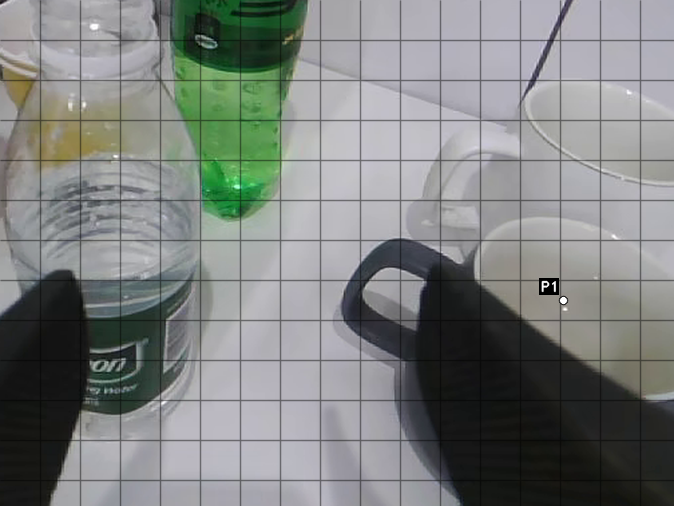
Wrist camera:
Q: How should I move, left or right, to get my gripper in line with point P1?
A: Right.
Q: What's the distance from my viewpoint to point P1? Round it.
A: 0.24 m.
